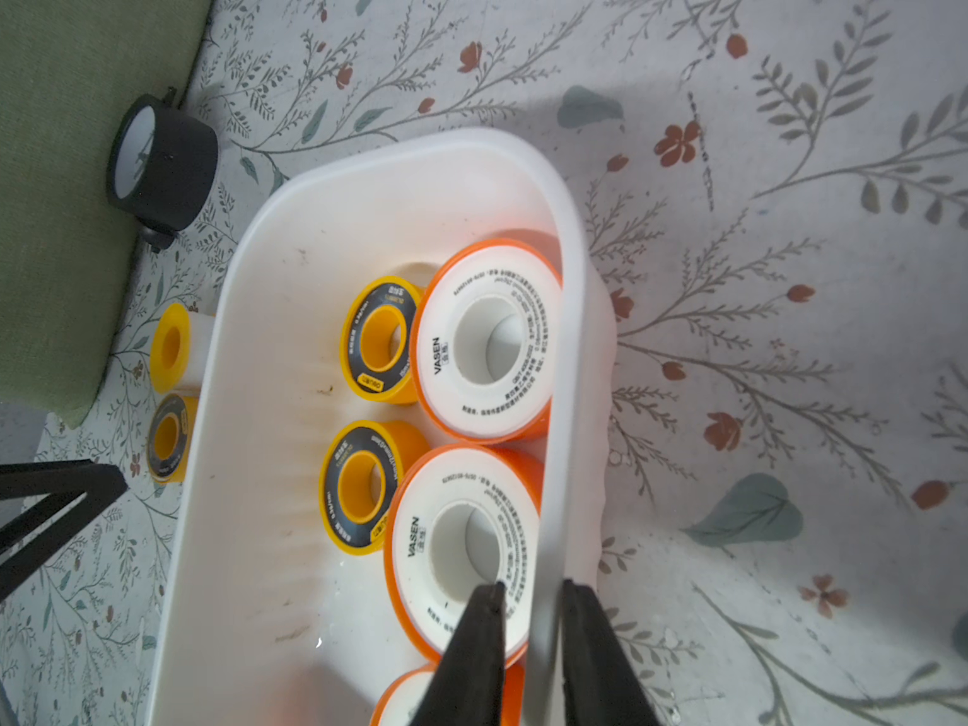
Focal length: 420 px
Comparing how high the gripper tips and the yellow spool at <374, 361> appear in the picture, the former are lower.
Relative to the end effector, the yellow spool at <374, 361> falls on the left.
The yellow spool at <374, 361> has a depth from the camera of 7.4 inches.
